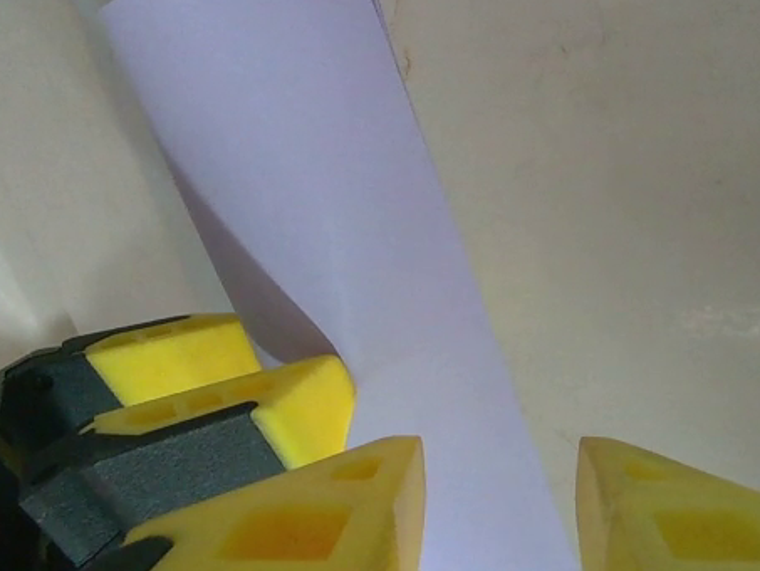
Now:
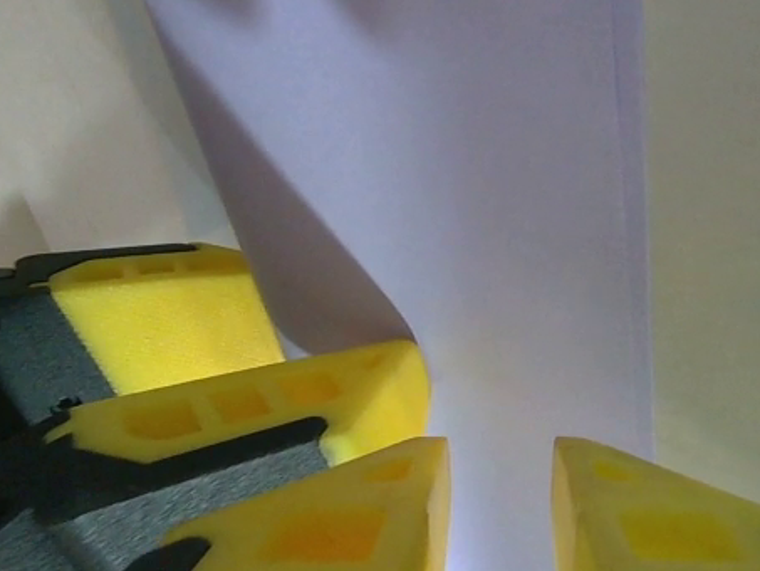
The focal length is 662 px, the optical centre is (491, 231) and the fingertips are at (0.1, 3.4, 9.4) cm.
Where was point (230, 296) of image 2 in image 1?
[214, 345]
